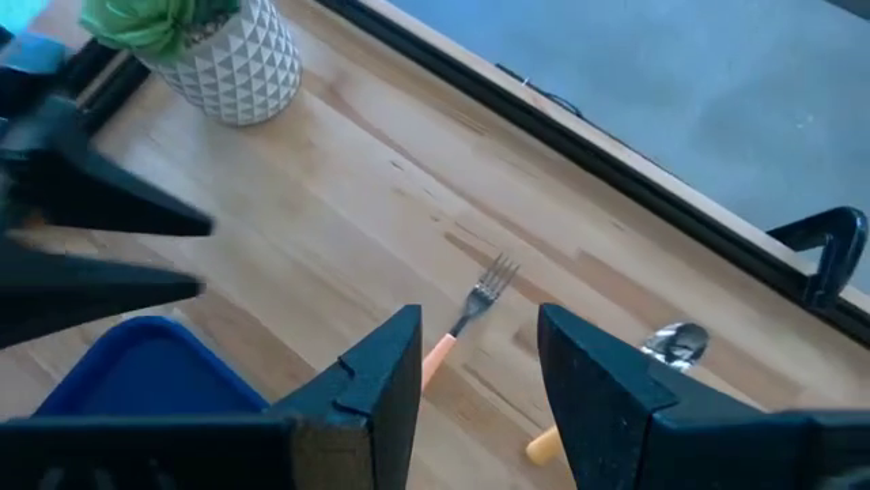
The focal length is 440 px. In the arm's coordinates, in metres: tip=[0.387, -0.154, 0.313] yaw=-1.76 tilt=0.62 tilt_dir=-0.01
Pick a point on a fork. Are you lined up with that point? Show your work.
Fork: at (494, 281)
Spot straight below the gripper: (497, 349)
Offset right in the image: about -0.001 m
Offset up in the image: about 0.065 m
Image right, in the arm's axes = (cos(yaw), sin(yaw)) = (cos(-1.76), sin(-1.76)) = (-0.188, -0.982)
Image up, in the arm's axes = (-sin(yaw), cos(yaw)) = (0.982, -0.188)
Move = offset right * image right + offset up * image up = -0.001 * (-0.188, -0.982) + 0.065 * (0.982, -0.188) = (0.064, -0.011) m
New position = tip + move = (0.387, -0.154) + (0.064, -0.011) = (0.451, -0.165) m
Length of the move = sqrt(0.064^2 + (-0.011)^2) = 0.065 m
Lined up (within 0.02 m)? 0.065 >= 0.02, so no
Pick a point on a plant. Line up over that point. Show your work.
Plant: at (143, 26)
Spot straight below the gripper: (497, 349)
Offset right in the image: about -0.273 m
Offset up in the image: about 0.246 m
Image right, in the arm's axes = (cos(yaw), sin(yaw)) = (cos(-1.76), sin(-1.76)) = (-0.188, -0.982)
Image up, in the arm's axes = (-sin(yaw), cos(yaw)) = (0.982, -0.188)
Move = offset right * image right + offset up * image up = -0.273 * (-0.188, -0.982) + 0.246 * (0.982, -0.188) = (0.293, 0.222) m
New position = tip + move = (0.387, -0.154) + (0.293, 0.222) = (0.680, 0.068) m
Length of the move = sqrt(0.293^2 + 0.222^2) = 0.368 m
Lined up before moving (within 0.02 m)? 0.368 >= 0.02, so no
